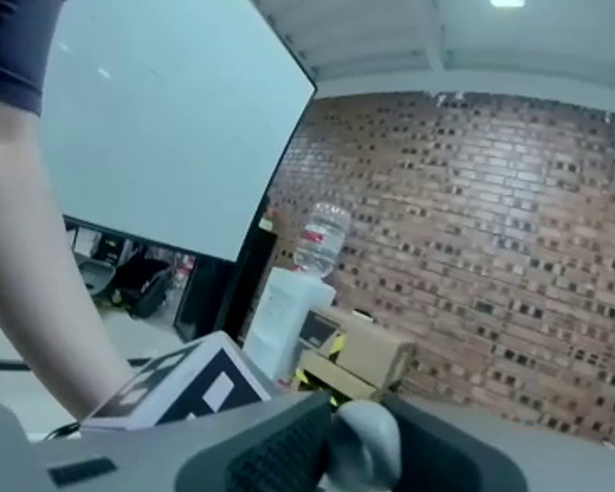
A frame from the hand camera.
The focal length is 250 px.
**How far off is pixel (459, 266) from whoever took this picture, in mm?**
Approx. 1197 mm.

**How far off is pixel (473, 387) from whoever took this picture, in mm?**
Approx. 982 mm.

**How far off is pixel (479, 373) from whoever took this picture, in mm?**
Approx. 982 mm.

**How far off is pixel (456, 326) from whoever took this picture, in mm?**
Approx. 1124 mm.

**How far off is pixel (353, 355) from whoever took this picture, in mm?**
Approx. 1086 mm.

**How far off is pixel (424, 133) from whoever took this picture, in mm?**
Approx. 1549 mm.

